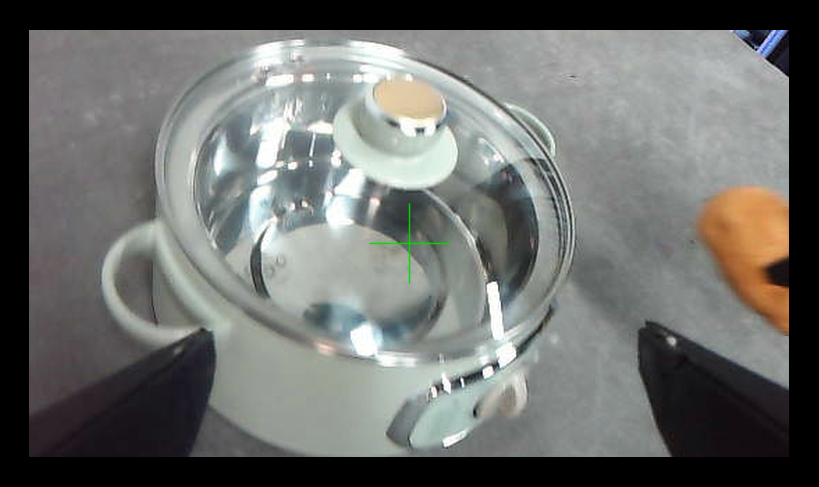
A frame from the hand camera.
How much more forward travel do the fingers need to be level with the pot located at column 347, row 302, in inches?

11.2in

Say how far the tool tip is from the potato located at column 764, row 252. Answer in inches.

9.0in

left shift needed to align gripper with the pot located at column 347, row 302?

yep

